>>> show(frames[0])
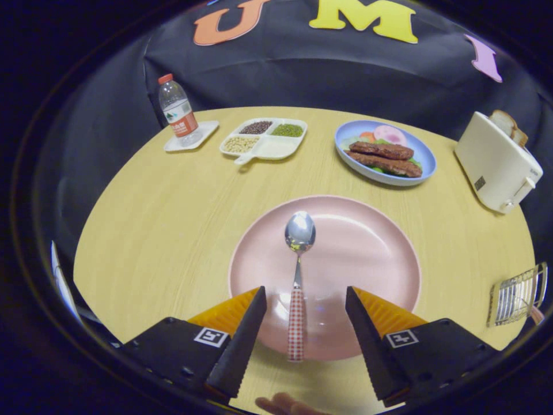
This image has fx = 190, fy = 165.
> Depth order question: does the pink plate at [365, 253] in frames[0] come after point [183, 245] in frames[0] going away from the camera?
No
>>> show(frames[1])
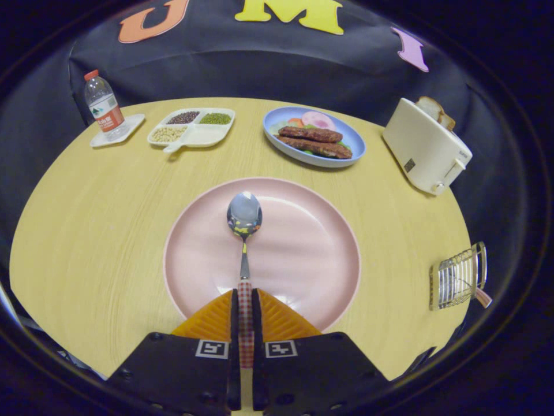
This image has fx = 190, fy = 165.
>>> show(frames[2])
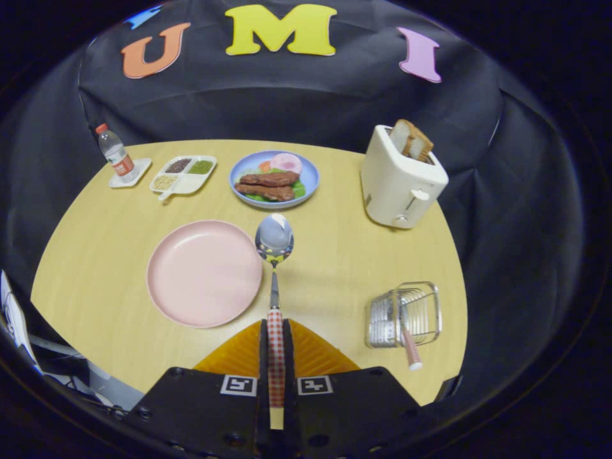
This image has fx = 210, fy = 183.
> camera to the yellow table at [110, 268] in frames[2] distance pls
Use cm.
27.9 cm
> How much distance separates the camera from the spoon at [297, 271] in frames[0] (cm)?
18.7 cm
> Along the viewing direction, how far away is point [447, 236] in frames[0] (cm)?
19.2 cm
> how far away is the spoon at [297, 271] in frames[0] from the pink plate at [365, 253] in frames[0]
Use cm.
8.5 cm
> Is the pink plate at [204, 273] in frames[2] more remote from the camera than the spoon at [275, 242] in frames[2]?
Yes
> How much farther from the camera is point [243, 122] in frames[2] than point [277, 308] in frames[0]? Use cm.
45.4 cm
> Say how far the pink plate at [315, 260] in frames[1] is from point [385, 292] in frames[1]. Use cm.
12.4 cm
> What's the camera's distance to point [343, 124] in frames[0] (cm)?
33.9 cm
